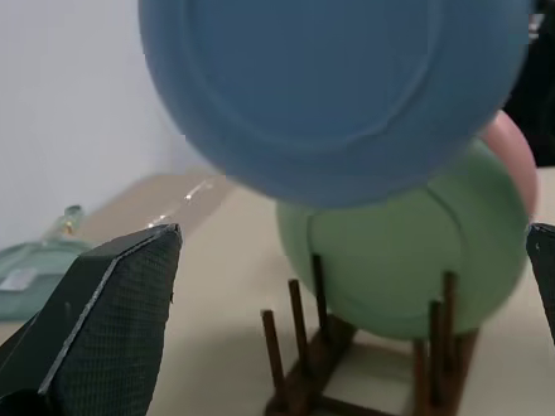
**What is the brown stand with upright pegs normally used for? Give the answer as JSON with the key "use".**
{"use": "holding dishes upright for drying or storage"}

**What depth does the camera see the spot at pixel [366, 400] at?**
13.7in, roughly.

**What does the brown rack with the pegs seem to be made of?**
It seems to be made of wood.

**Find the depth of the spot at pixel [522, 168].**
14.2in.

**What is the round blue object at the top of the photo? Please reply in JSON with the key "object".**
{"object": "plate"}

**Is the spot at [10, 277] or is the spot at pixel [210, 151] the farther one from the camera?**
It would be the spot at [10, 277].

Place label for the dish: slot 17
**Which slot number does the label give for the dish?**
Slot 17

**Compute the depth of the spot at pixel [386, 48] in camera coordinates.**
It's about 7.7in away.

